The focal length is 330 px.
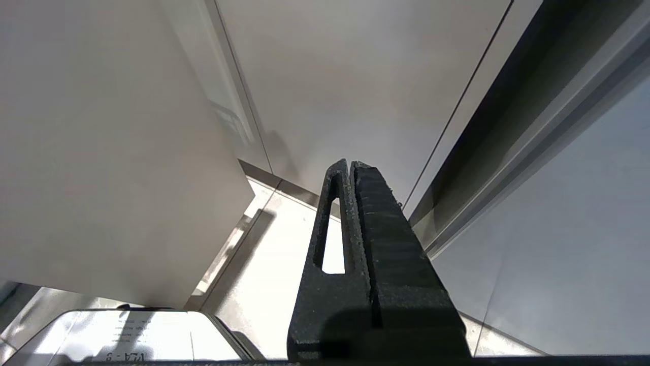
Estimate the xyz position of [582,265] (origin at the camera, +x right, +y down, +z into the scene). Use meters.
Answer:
(0.267, 0.084, 0.333)

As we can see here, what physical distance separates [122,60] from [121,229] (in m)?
0.22

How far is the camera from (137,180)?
41.8cm

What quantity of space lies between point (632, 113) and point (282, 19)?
32.5 centimetres

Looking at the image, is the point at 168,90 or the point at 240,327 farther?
the point at 240,327

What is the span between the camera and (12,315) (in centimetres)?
79.4

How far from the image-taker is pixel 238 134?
2.303 feet

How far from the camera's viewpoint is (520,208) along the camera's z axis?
12.28 inches

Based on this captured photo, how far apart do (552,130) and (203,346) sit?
1.730 feet

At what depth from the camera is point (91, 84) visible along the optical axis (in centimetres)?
31.0

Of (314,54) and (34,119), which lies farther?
(314,54)

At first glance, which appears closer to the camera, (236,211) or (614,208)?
(614,208)

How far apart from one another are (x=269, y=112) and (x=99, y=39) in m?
0.28

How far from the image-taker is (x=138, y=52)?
1.122 ft

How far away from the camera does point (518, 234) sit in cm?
34.7

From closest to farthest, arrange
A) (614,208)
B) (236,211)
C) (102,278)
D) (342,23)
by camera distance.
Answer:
1. (614,208)
2. (342,23)
3. (102,278)
4. (236,211)

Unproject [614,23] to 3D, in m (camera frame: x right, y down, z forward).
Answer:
(0.191, -0.106, 0.212)

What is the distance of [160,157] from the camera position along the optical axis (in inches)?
17.32

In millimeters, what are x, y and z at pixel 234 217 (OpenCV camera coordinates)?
(-210, 76, 745)

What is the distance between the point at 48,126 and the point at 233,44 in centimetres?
24.5

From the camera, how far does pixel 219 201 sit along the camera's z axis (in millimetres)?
650

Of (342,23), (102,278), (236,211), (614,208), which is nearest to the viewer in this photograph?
(614,208)

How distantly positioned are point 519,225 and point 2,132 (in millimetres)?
476
